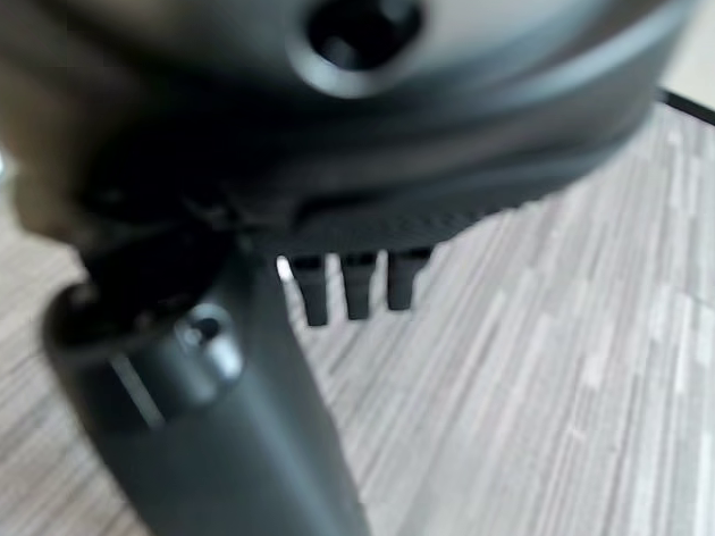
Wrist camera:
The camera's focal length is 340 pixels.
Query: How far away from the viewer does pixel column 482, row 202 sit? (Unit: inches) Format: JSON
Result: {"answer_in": 2.6}
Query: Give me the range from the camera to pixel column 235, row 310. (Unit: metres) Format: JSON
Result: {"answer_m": 0.069}
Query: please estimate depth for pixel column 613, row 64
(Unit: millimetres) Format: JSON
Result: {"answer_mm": 50}
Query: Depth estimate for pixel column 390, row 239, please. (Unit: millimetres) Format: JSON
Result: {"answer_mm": 79}
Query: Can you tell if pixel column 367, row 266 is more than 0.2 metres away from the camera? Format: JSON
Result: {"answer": false}
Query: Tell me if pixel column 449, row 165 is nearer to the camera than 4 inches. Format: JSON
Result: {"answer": true}
